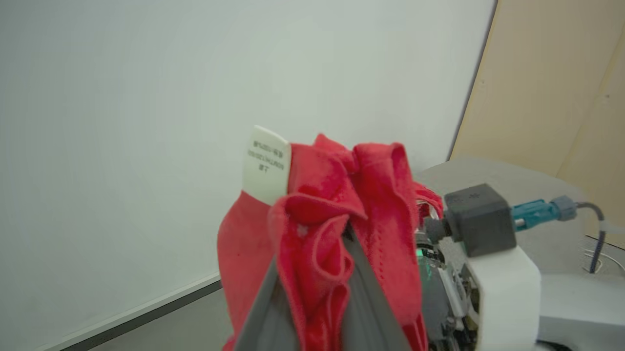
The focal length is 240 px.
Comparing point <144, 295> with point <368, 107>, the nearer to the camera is point <144, 295>.
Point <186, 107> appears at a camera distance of 20.5 inches.
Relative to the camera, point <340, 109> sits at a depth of 31.6 inches.
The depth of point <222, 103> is 22.2 inches.
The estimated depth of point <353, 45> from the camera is 29.3 inches.
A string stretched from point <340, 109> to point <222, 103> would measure 15.6 inches.
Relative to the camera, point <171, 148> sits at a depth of 20.8 inches.
